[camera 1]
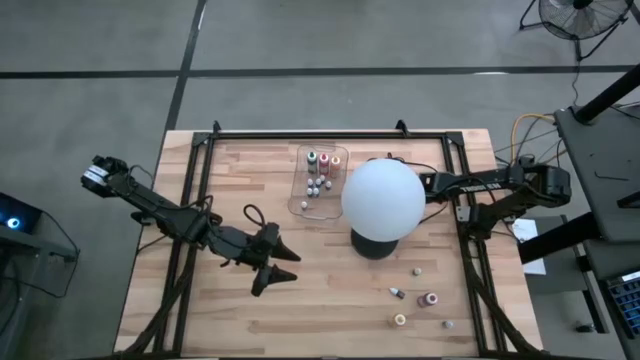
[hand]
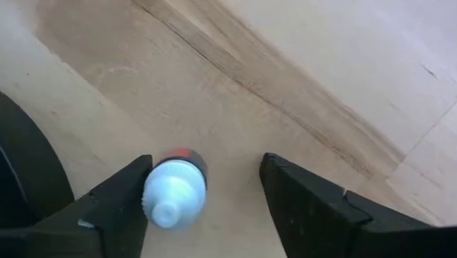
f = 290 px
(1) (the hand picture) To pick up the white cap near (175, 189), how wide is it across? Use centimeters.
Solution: 1.6 centimeters.
